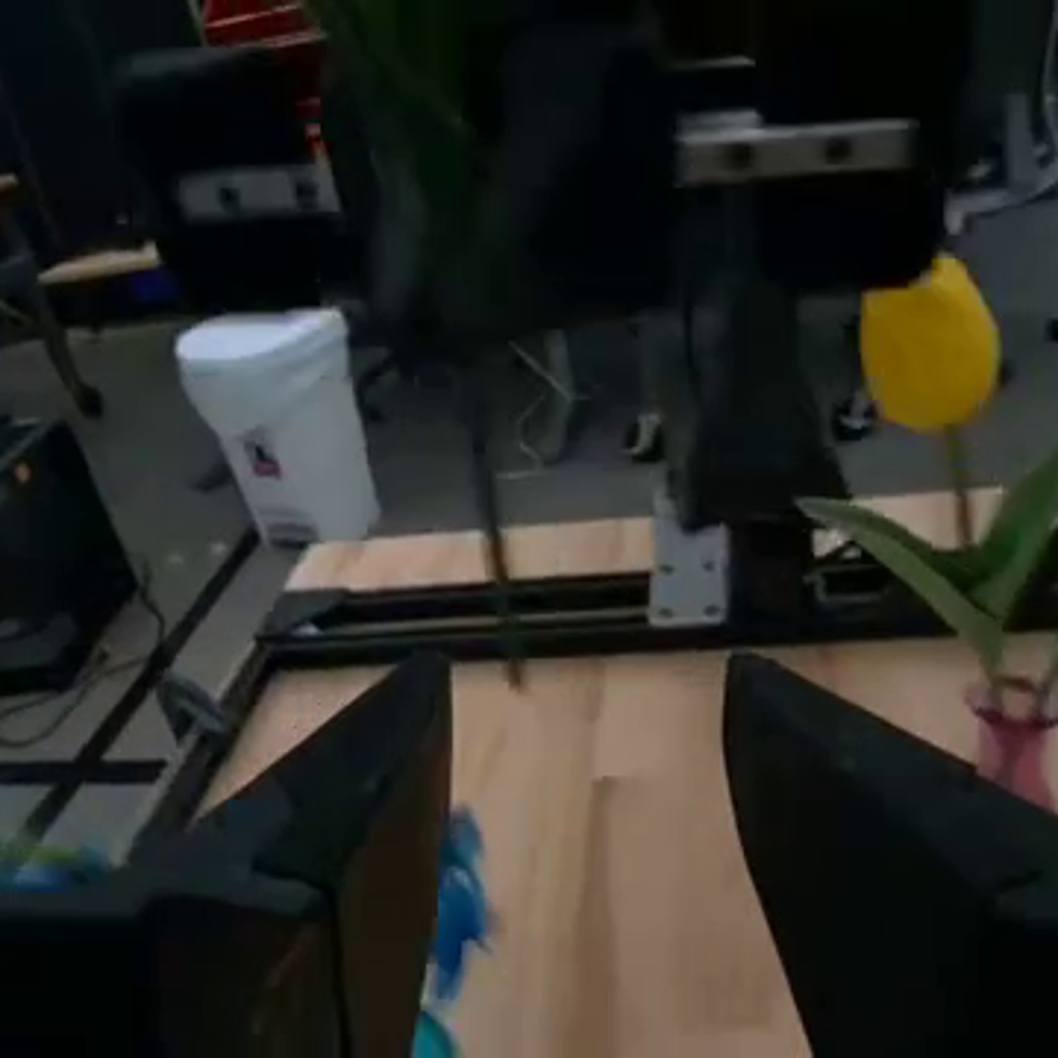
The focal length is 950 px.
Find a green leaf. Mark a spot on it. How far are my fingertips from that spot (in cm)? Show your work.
Where the fingertips would meet: pixel (603, 703), depth ~ 11.0 cm
Green leaf: pixel (903, 553), depth ~ 30.4 cm
Forward = object depth - fingertip depth = 30.4 - 11.0 = 19.4 cm
Right of the fingertips ~ 11.4 cm
Down from the fingertips ~ -1.4 cm
Total distance = sqrt(forward**2 + right**2 + down**2) = sqrt(19.4**2 + 11.4**2 + (-1.4)**2) = 22.5 cm
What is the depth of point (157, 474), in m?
3.278
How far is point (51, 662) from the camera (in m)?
2.223
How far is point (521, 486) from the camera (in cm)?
268.6
